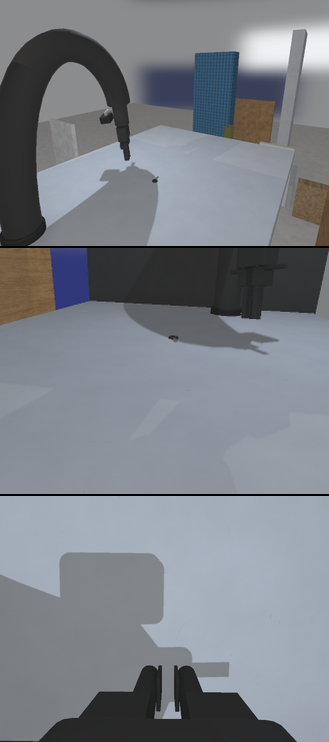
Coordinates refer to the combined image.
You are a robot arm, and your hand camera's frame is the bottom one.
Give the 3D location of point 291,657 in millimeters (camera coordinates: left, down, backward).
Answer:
(-117, 36, -209)

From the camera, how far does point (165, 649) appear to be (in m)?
0.197

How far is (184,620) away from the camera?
19.5 cm

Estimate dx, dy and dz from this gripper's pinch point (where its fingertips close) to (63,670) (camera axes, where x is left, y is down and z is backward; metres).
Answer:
(0.087, 0.004, -0.039)

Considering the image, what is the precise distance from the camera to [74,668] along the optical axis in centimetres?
19.1

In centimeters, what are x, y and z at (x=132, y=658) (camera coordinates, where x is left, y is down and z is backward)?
(2.7, 3.4, -19.5)

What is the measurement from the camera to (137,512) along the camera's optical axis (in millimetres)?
181

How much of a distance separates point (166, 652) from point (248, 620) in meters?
0.078

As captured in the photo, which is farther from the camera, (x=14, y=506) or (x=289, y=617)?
(x=289, y=617)

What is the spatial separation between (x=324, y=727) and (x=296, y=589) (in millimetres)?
139

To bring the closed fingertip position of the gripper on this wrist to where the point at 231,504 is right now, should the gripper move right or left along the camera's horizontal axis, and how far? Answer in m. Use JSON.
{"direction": "right", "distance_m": 0.052}

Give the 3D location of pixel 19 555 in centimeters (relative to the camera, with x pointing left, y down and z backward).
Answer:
(11.2, -4.9, -17.7)

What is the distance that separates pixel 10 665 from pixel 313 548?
0.274 metres

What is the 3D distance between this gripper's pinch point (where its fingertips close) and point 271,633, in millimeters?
110

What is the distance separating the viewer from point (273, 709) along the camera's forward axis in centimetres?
21.4

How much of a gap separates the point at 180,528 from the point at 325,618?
15.3 cm

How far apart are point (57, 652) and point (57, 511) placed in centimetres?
11.1

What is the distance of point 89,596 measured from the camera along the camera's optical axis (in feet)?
0.608

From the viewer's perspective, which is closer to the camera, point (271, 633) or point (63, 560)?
point (63, 560)

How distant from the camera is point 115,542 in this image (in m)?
0.182

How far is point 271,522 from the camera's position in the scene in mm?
192

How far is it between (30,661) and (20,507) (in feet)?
0.392

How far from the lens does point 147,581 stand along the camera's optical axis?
0.618ft
